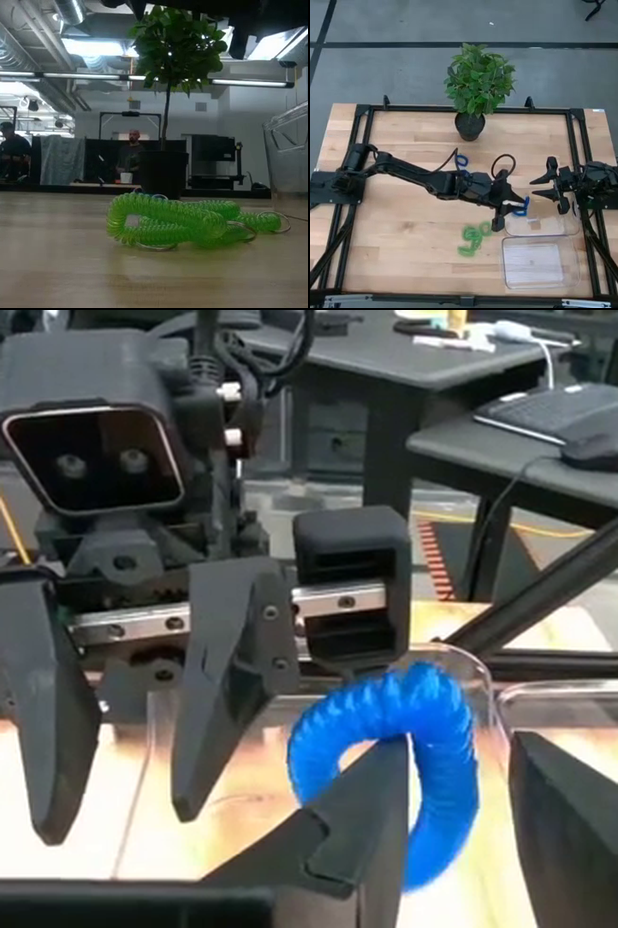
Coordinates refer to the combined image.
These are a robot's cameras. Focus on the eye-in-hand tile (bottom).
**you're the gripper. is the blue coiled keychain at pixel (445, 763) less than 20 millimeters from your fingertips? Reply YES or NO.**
YES.

